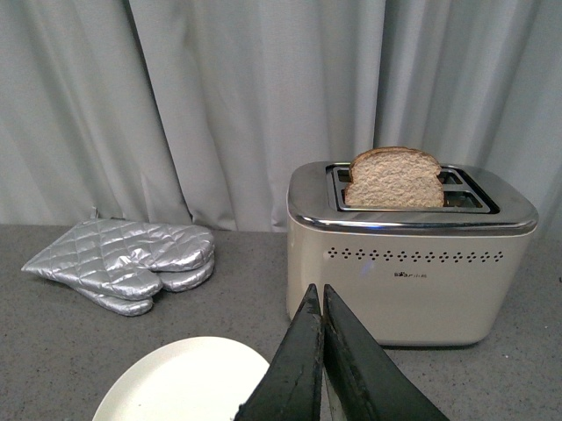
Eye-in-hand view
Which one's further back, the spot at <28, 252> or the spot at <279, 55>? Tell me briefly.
The spot at <28, 252> is farther.
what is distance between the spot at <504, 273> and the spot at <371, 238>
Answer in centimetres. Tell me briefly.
It comes to 14.6 cm.
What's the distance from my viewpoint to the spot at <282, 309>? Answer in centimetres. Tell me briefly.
Close to 47.7 cm.
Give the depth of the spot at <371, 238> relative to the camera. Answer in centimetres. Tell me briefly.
32.9 cm.
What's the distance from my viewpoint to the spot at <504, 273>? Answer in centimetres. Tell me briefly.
The depth is 34.8 cm.
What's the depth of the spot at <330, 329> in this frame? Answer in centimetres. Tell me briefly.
Roughly 8.1 cm from the viewpoint.
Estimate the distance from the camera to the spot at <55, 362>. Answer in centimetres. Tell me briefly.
Estimated at 40.7 cm.
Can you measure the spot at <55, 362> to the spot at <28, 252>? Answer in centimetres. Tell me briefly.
Estimated: 26.8 cm.
